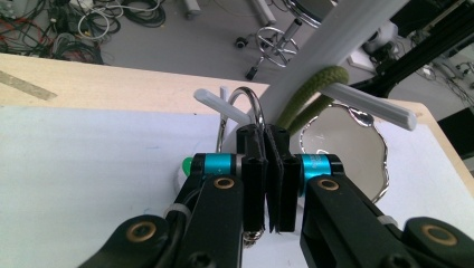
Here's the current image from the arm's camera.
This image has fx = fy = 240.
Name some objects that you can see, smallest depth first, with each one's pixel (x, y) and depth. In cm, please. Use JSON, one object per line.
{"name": "green rope", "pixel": [290, 118], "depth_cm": 14.2}
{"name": "silver-rimmed bowl", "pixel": [348, 133], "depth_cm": 30.7}
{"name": "rolling stool", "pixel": [276, 46], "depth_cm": 142.1}

